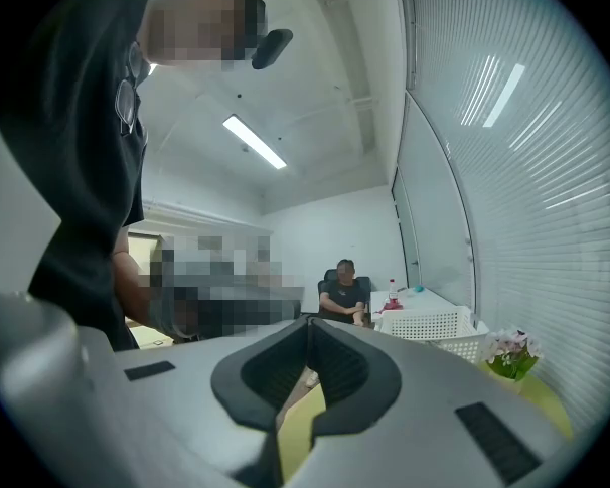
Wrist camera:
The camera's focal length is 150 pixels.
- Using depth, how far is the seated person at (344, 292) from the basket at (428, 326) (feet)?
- around 3.7 ft
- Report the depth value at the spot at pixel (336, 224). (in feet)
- around 10.2 ft
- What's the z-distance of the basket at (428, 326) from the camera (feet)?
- around 1.6 ft
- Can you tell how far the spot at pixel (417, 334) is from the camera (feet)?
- around 1.6 ft
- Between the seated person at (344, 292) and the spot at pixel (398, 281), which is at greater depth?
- the spot at pixel (398, 281)
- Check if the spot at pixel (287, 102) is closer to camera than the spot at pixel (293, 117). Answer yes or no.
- yes
